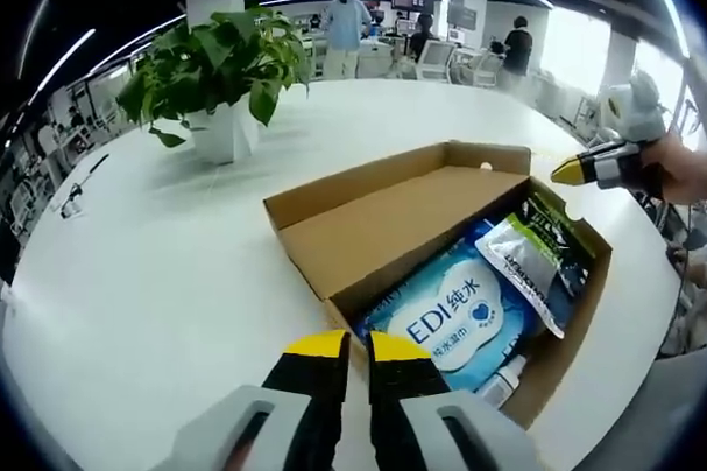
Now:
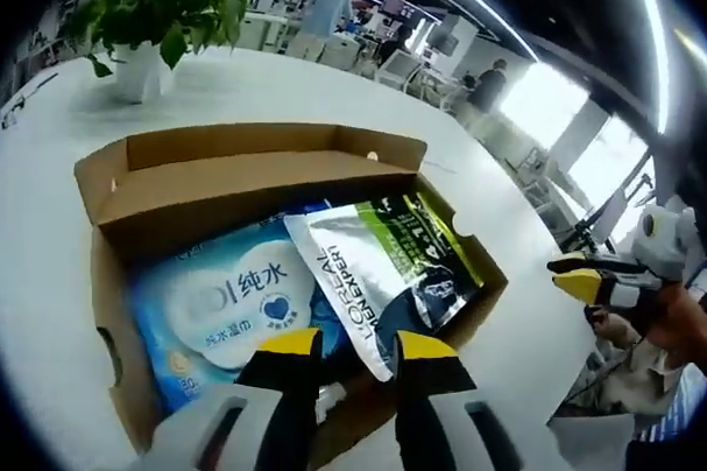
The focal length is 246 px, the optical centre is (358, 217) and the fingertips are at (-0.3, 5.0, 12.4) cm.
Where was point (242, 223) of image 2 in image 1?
[433, 256]
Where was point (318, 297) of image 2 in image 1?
[503, 295]
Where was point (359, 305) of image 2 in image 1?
[534, 292]
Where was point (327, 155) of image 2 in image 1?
[449, 173]
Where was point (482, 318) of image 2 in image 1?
[604, 281]
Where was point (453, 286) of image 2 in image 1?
[578, 262]
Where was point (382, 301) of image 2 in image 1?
[546, 285]
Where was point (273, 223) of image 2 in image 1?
[457, 249]
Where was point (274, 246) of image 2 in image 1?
[464, 267]
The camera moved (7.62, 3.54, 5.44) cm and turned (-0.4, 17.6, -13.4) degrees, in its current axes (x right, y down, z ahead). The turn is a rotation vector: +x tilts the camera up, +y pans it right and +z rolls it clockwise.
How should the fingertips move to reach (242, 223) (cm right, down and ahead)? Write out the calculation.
In image 1: (433, 256)
Lens distortion: too large to triangulate
Depth by eye ≈ 16.5 cm
Right of the camera ≈ -8.4 cm
Down from the camera ≈ 0.4 cm
From the fingertips = (right, down, depth) − fingertips = (-8.4, 0.4, 16.5) − (-0.3, 5.0, 12.4) = (-8.1, -4.6, 4.1) cm
Between the fingers? no
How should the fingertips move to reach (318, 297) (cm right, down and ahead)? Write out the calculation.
In image 1: (503, 295)
Lens distortion: too large to triangulate
Depth by eye ≈ 15.7 cm
Right of the camera ≈ -2.7 cm
Down from the camera ≈ 5.3 cm
From the fingertips = (right, down, depth) − fingertips = (-2.7, 5.3, 15.7) − (-0.3, 5.0, 12.4) = (-2.4, 0.3, 3.3) cm
Between the fingers? no
